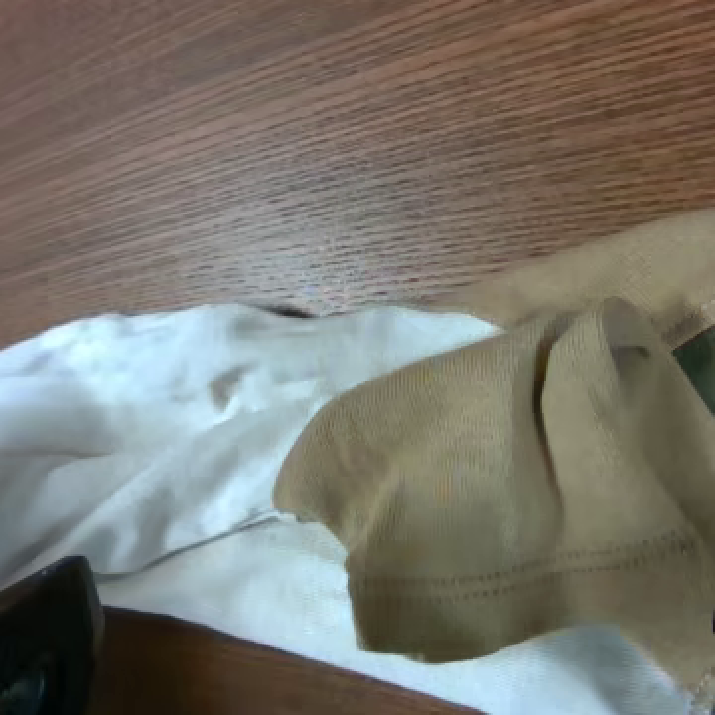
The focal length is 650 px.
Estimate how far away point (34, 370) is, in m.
0.229
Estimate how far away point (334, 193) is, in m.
0.172
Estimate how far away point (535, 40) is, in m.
0.146
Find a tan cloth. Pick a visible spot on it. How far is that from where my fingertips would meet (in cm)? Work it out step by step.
Where the fingertips would meet: at (421, 592), depth ≈ 9.5 cm
Tan cloth: at (529, 483), depth ≈ 12.6 cm
Ahead = object depth − fingertip depth = 12.6 − 9.5 = 3.1 cm
Right of the fingertips ≈ 2.1 cm
Down from the fingertips ≈ -1.0 cm
Distance = √(ahead² + right² + down²) = √(3.1² + 2.1² + (-1.0)²) = 3.9 cm
